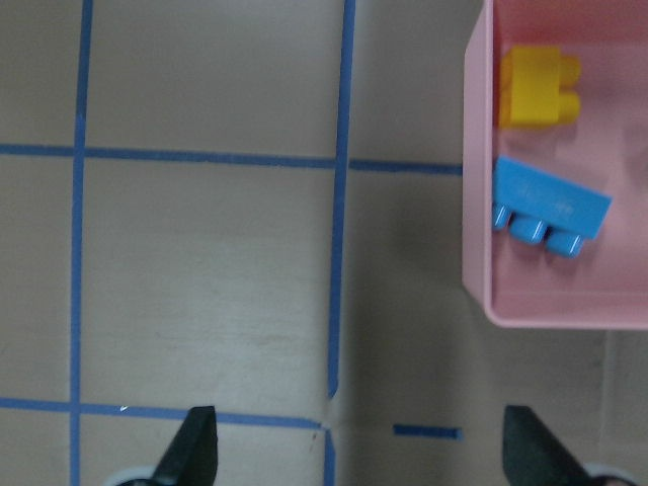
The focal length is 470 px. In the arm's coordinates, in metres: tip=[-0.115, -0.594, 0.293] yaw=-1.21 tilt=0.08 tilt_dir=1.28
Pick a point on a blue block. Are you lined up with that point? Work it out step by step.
Blue block: at (543, 205)
Going straight down, the gripper lands at: (360, 286)
Error right in the image ≈ 0.159 m
Error up in the image ≈ 0.076 m
Image right, in the arm's axes = (cos(yaw), sin(yaw)) = (cos(-1.21), sin(-1.21)) = (0.353, -0.936)
Image up, in the arm's axes = (-sin(yaw), cos(yaw)) = (0.936, 0.353)
Move = error right × image right + error up × image up = 0.159 × (0.353, -0.936) + 0.076 × (0.936, 0.353) = (0.127, -0.122) m
New position = tip + move = (-0.115, -0.594) + (0.127, -0.122) = (0.012, -0.716) m
Distance to move = √(0.127² + (-0.122)²) = 0.176 m
Lined up (within 0.02 m)? 0.176 ≥ 0.02, so no
